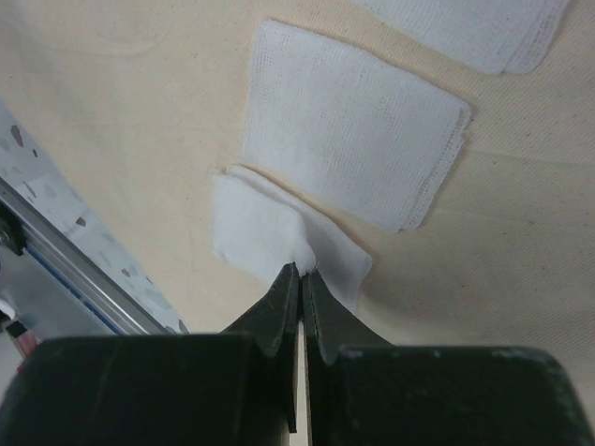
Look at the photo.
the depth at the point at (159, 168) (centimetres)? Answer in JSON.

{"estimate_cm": 17.9}

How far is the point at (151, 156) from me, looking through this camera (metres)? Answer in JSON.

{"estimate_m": 0.177}

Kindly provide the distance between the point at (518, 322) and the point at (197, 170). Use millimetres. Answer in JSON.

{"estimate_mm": 136}

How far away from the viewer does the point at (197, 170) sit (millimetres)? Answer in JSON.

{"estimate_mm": 163}

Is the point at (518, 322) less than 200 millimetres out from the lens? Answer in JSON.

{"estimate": true}

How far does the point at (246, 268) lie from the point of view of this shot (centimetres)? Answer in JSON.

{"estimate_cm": 18.2}

